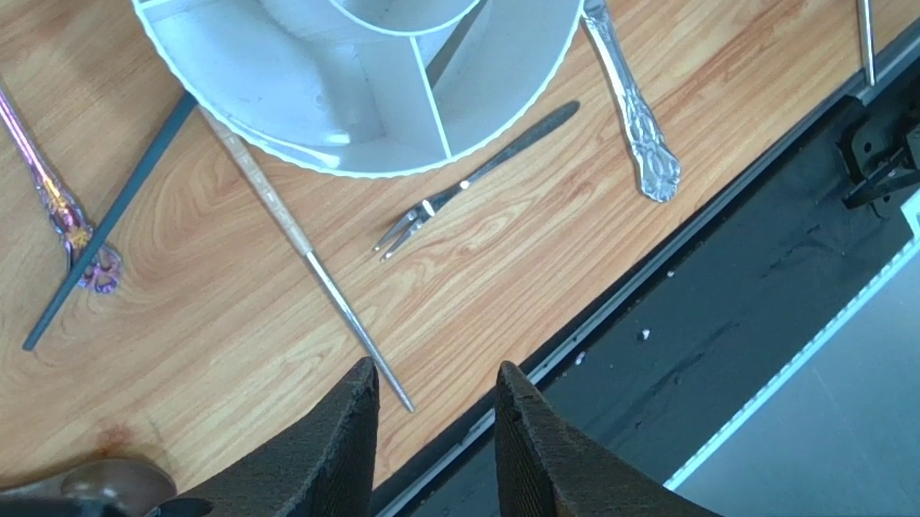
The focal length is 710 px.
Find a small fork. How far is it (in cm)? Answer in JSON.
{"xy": [416, 216], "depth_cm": 34.1}
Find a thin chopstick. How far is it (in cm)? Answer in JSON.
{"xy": [98, 238], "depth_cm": 28.6}
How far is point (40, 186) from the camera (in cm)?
27.5
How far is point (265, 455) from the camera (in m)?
0.093
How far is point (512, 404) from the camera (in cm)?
11.7
